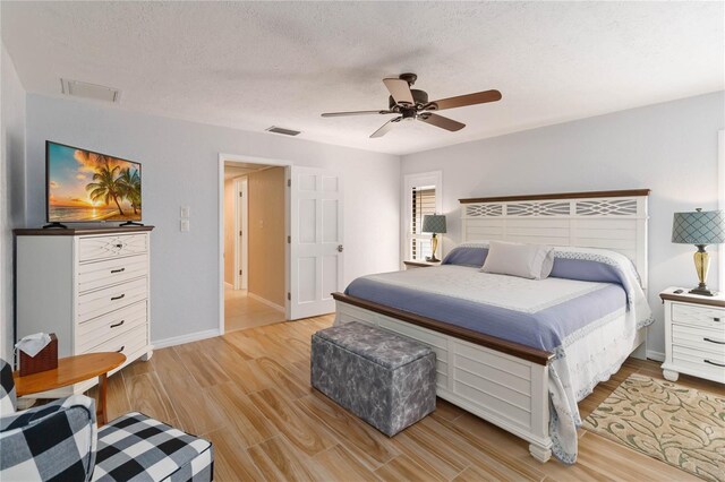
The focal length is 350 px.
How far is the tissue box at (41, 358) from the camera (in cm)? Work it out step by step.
Edge pixels: (48, 334), (48, 370)
Physical size ~ 20.7 cm
Apparent size = 370 - 334 = 36 px
Depth = focal length * physical size / apparent size = 350 * 20.7 / 36 = 201.2 cm
